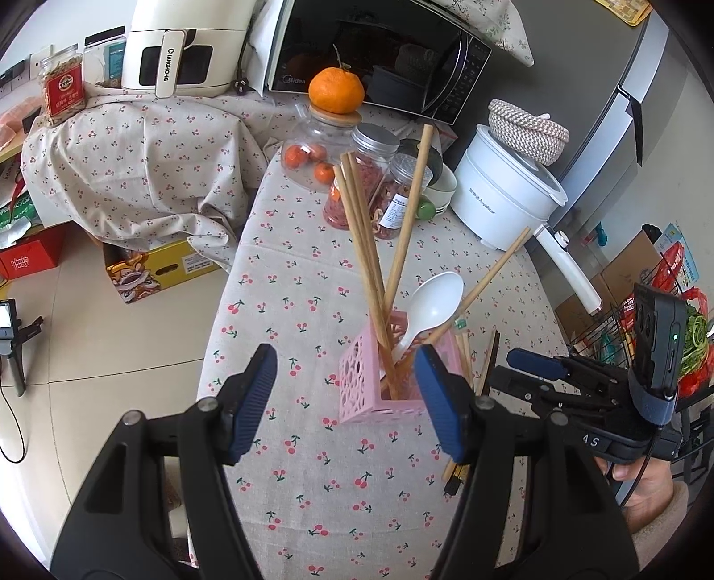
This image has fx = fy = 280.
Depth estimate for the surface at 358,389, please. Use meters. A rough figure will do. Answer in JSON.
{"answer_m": 0.20}
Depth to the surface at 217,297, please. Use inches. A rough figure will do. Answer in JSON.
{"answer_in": 24}
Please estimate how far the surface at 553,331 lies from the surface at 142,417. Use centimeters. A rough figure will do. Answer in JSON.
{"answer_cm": 60}
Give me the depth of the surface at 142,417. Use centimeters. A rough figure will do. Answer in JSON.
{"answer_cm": 6}
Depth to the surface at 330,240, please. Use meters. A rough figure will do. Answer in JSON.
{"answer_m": 0.37}
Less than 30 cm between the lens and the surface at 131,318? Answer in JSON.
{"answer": false}
